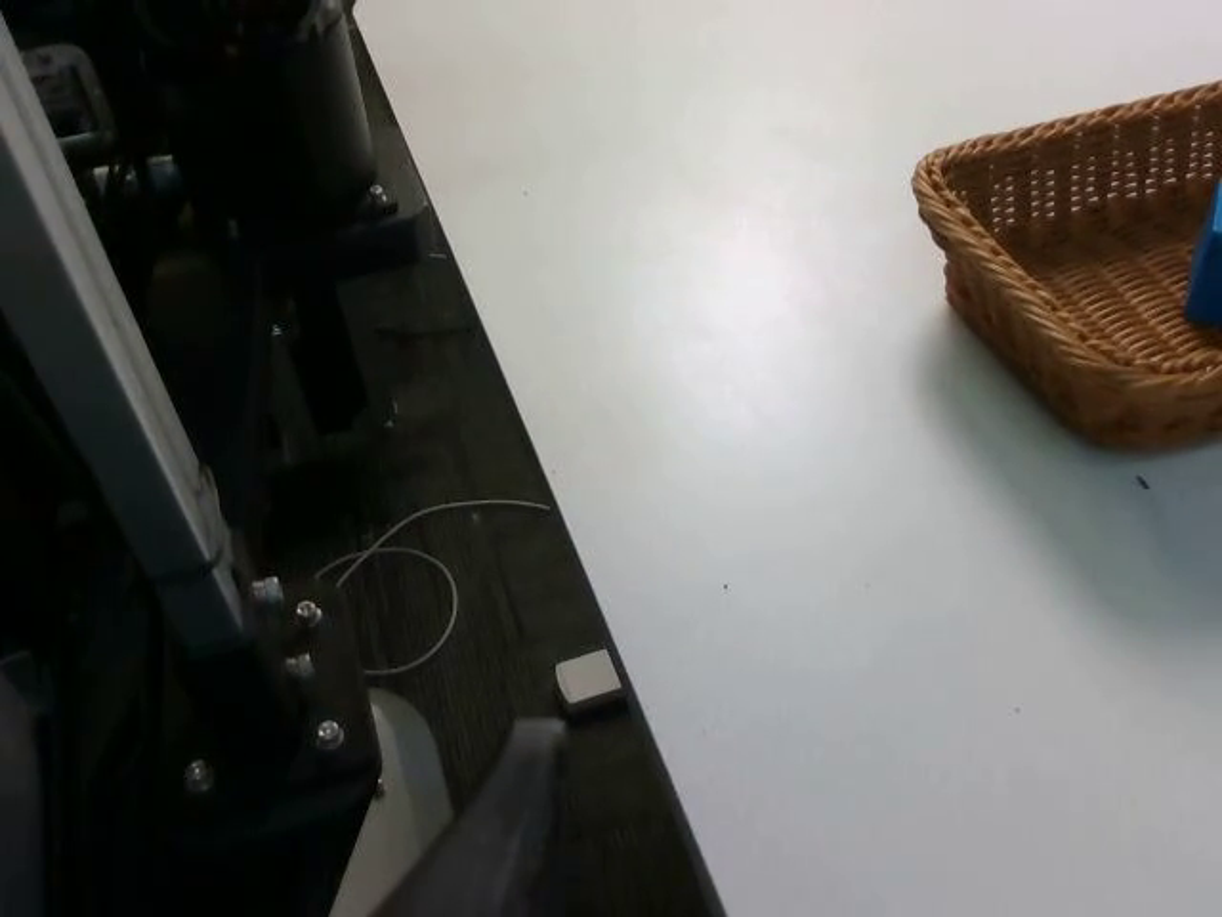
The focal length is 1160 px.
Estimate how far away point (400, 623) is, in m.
1.449
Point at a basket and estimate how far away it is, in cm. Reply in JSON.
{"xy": [1033, 249], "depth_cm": 62.8}
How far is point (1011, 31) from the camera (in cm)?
80.2
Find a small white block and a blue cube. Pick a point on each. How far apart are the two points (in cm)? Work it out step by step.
Small white block: at (590, 679), depth ≈ 132.5 cm
Blue cube: at (1207, 256), depth ≈ 55.5 cm
Difference in the image plane ≈ 44.5 cm
Depth difference = 132.5 - 55.5 = 77.0 cm
Distance = √(difference in the image plane² + depth difference²) = √(44.5² + 77.0²) = 88.9 cm
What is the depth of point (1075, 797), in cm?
42.3
